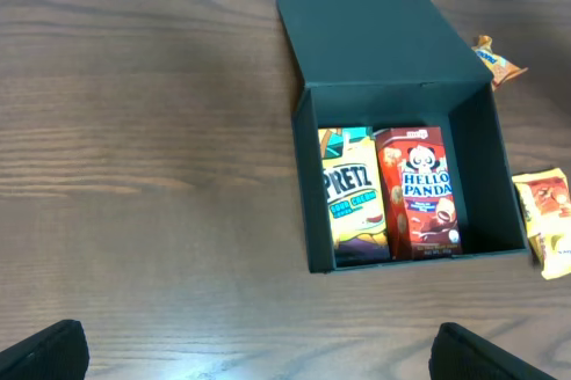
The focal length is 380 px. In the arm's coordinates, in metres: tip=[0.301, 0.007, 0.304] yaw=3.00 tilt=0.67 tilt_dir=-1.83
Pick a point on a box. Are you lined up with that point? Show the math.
Box: at (396, 75)
Spot straight below the gripper: (225, 301)
Offset right in the image ≈ 0.166 m
Offset up in the image ≈ 0.227 m
Image right, in the arm's axes = (cos(yaw), sin(yaw)) = (cos(3.00), sin(3.00)) = (-0.990, 0.141)
Image up, in the arm's axes = (-sin(yaw), cos(yaw)) = (-0.141, -0.990)
Move = offset right × image right + offset up × image up = 0.166 × (-0.990, 0.141) + 0.227 × (-0.141, -0.990) = (-0.196, -0.201) m
New position = tip + move = (0.301, 0.007) + (-0.196, -0.201) = (0.105, -0.194) m
Distance to move = √((-0.196)² + (-0.201)²) = 0.281 m
Lined up (within 0.02 m)? 0.281 ≥ 0.02, so no
